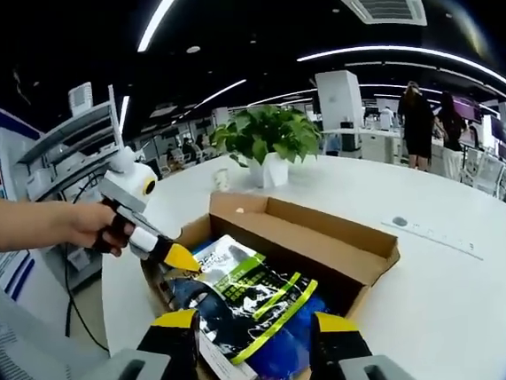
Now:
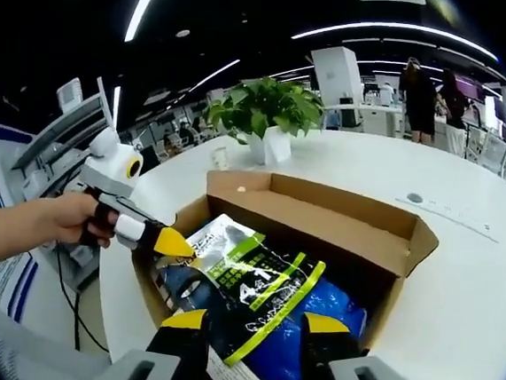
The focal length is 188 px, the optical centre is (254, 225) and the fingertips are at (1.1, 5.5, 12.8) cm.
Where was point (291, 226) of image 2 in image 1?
[284, 246]
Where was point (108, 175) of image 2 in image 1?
[127, 190]
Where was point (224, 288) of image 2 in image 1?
[230, 301]
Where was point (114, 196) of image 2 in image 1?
[131, 210]
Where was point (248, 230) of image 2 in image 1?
[250, 251]
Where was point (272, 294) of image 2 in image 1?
[271, 306]
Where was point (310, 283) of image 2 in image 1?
[304, 298]
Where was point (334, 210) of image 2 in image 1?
[321, 232]
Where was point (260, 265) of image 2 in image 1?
[261, 281]
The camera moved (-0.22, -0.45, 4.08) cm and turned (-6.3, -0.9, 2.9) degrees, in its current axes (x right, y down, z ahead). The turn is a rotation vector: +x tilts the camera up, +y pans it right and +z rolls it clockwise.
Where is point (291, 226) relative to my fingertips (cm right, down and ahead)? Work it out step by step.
Same point in image 1: (284, 246)
Lens distortion: small
With the camera's turn undone = (284, 246) rotated by (6.3, 0.9, -2.9) degrees = (287, 224)
Shift in x = 287 - 291 = -4 px, too small to triangulate
Estimated depth: about 18.2 cm
Right of the camera = (x - centre x) * depth / focal length = (291 - 254) * 18.2 / 188 = 3.6 cm
Down from the camera = (y - centre y) * depth / focal length = (226 - 225) * 18.2 / 188 = 0.1 cm
From the fingertips = (right, down, depth) - fingertips = (3.6, 0.1, 18.2) - (1.1, 5.5, 12.8) = (2.5, -5.4, 5.4) cm
Would closing now pinch that exact spot? no
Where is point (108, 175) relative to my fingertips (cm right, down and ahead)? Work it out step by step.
Same point in image 1: (127, 190)
Lens distortion: too large to triangulate
Estimated depth: about 16.4 cm
Right of the camera: about -16.9 cm
Down from the camera: about -5.9 cm
From the fingertips = (right, down, depth) - fingertips = (-16.9, -5.9, 16.4) - (1.1, 5.5, 12.8) = (-18.0, -11.4, 3.6) cm
Would closing now pinch that exact spot? no
